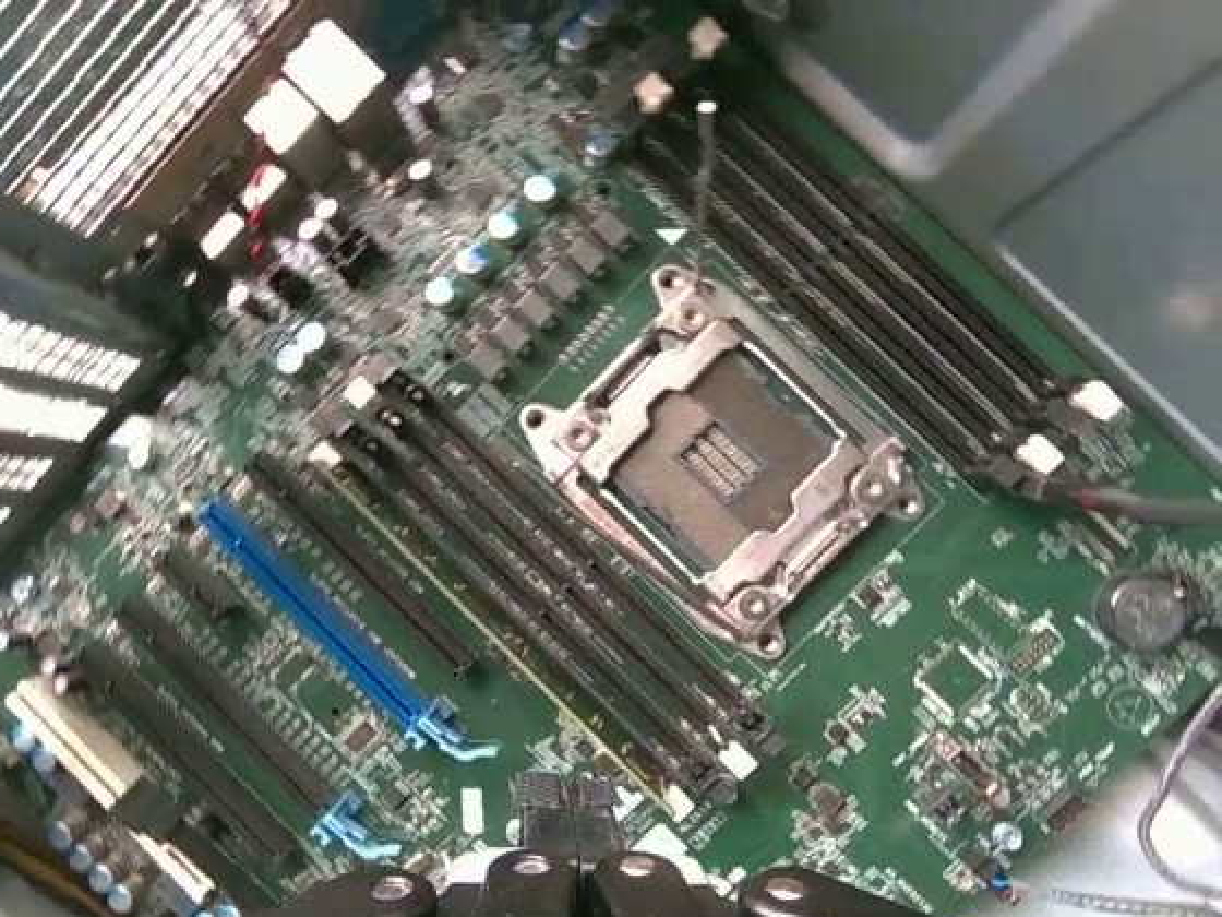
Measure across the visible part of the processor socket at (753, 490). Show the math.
Actual span: about 8.3 cm
Edges: (616, 362), (830, 562)
Apparent span = sqrt((830 - 616)^2 + (562 - 362)^2) = 293 px
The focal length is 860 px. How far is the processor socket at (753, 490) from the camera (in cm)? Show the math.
Distance from the camera = focal length * actual span / apparent span = 860 * 8.3 / 293 = 24.4 cm
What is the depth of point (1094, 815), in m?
0.247
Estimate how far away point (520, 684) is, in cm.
25.8
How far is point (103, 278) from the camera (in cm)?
24.1
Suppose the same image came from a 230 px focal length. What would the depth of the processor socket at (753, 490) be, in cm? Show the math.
Distance from the camera = focal length * actual span / apparent span = 230 * 8.3 / 293 = 6.5 cm
